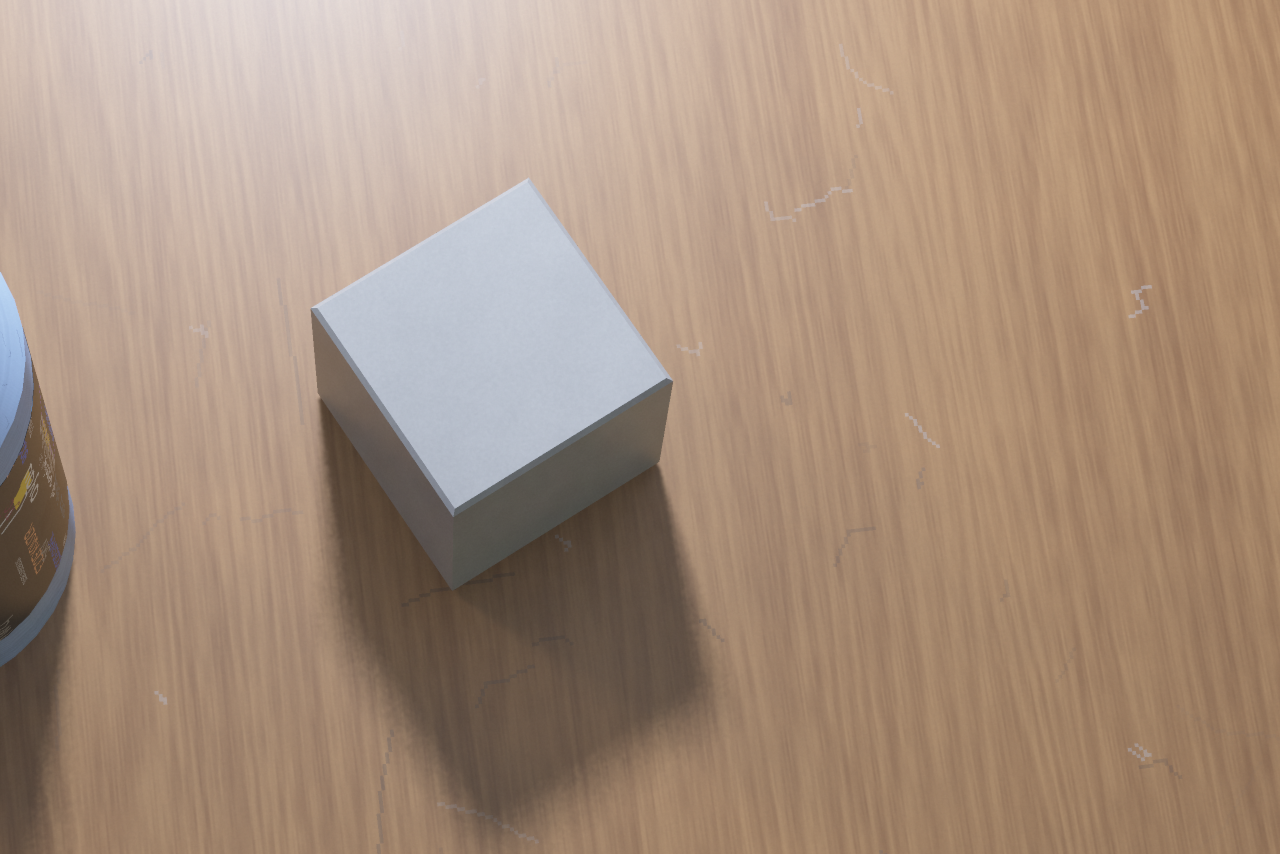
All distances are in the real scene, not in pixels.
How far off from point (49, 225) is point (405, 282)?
0.095 meters

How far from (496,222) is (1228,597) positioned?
169mm

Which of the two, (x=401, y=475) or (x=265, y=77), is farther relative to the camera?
(x=265, y=77)

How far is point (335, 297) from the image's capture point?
2.431 ft

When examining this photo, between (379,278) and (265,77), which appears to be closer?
(379,278)

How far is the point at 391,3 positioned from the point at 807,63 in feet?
0.293

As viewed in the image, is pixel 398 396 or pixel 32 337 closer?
pixel 398 396

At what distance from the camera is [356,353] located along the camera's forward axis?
2.419ft

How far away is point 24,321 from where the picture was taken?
2.591 feet

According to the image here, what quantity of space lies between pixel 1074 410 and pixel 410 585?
5.58 inches

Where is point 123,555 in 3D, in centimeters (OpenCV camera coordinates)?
(-10.4, 2.6, 77.4)

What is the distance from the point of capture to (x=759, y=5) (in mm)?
822

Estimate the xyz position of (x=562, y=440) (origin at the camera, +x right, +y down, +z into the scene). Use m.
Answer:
(-0.015, 0.003, 0.734)

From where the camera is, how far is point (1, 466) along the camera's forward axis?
68.1cm

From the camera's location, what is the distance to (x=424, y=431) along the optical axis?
73.3cm

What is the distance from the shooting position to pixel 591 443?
2.437ft

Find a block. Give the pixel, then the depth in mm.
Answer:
(490, 382), 737 mm

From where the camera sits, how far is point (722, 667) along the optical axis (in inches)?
30.43
